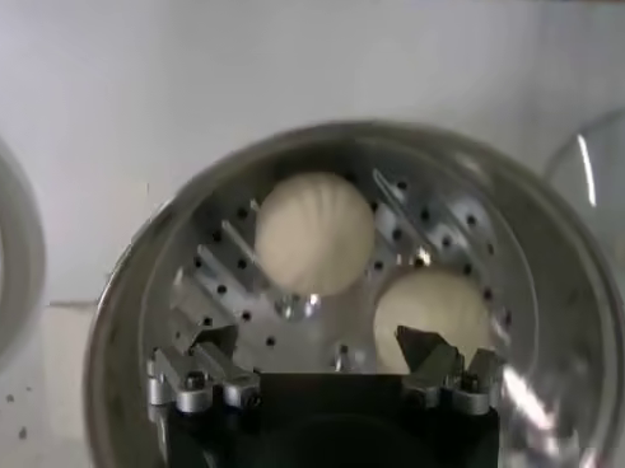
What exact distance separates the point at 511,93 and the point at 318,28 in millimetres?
205

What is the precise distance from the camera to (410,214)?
0.941 ft

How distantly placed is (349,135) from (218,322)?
0.521 feet

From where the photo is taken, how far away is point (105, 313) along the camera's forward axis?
0.210 m

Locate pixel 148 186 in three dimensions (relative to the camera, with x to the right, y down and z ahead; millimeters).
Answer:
(-163, -47, 413)

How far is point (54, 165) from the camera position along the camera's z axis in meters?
0.401

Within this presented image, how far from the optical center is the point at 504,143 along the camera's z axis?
0.436 metres

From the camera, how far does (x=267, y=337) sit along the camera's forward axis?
29.3 centimetres

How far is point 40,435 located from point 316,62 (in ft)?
1.596

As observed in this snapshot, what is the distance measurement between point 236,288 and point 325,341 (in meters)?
0.073

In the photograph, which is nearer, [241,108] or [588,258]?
[588,258]

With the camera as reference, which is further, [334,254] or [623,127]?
[623,127]

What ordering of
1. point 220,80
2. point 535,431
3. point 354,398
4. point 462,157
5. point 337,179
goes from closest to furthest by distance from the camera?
point 354,398
point 462,157
point 337,179
point 535,431
point 220,80

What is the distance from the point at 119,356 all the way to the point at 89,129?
0.834 feet

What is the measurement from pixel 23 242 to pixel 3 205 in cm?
4.0

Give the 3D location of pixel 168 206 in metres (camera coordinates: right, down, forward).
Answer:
(-0.069, -0.013, 0.200)

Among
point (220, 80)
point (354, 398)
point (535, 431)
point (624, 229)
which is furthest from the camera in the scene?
point (624, 229)

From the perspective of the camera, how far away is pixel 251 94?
16.22 inches

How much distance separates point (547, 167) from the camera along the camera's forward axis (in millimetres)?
444

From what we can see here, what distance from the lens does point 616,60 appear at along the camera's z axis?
0.437 meters

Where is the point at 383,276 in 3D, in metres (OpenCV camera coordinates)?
(0.049, 0.029, 0.292)

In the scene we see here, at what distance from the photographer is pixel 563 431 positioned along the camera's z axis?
0.272m
